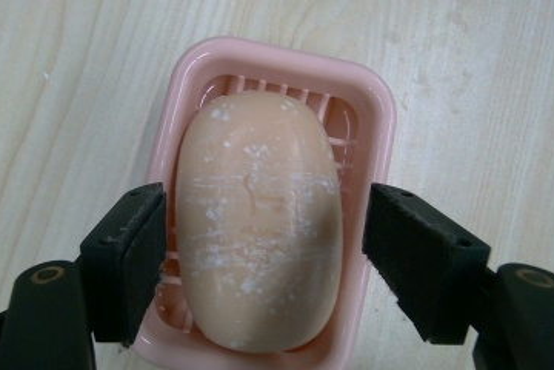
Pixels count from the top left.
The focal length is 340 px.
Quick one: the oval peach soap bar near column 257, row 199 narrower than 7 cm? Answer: Yes.
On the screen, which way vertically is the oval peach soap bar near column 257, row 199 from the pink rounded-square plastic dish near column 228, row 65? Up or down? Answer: Down.
